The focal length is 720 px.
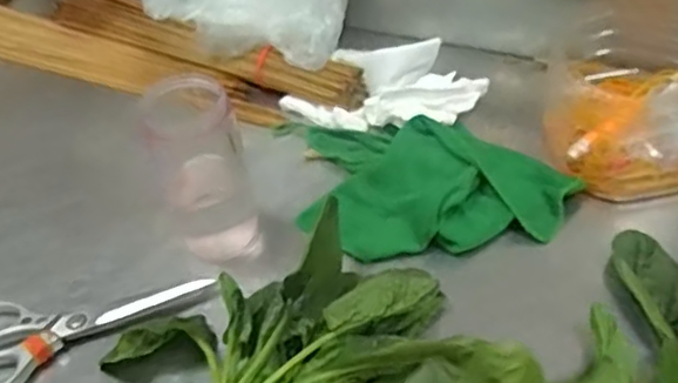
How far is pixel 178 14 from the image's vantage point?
2.120ft

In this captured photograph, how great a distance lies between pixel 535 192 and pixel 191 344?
0.294m

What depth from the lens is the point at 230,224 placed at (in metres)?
0.590

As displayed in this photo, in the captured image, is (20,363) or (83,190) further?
(83,190)

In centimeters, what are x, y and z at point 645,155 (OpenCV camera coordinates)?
(23.8, -2.8, 55.7)

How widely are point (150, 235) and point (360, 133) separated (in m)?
0.211

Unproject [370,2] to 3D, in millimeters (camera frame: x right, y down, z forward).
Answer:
(36, -218, 834)

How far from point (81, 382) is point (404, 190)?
287 millimetres

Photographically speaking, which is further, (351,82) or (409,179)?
(351,82)

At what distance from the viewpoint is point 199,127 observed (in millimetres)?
507

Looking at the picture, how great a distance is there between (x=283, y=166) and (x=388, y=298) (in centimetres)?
26.5

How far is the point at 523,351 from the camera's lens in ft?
0.818

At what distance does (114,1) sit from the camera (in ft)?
2.741

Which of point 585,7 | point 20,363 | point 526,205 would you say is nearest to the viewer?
point 20,363

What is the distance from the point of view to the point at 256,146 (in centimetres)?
69.0

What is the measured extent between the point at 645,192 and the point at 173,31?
1.579 feet

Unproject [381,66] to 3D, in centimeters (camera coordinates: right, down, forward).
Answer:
(4.2, -12.2, 70.2)

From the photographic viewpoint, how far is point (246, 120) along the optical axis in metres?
0.703

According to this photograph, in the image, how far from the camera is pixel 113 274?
58.2cm

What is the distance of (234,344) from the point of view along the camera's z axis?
47.9 cm

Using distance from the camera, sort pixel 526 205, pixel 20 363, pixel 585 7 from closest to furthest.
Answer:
pixel 20 363 → pixel 526 205 → pixel 585 7

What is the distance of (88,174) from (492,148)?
35.2cm

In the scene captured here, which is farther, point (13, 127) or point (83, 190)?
point (13, 127)
